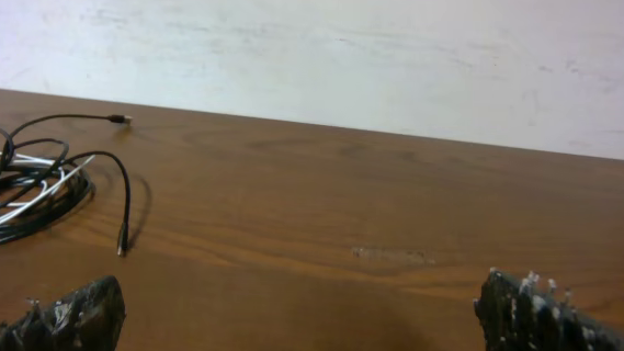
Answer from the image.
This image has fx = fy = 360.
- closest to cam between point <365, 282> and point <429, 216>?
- point <365, 282>
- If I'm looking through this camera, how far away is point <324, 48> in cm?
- 56.2 cm
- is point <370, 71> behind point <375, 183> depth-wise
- yes
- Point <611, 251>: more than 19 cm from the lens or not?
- yes
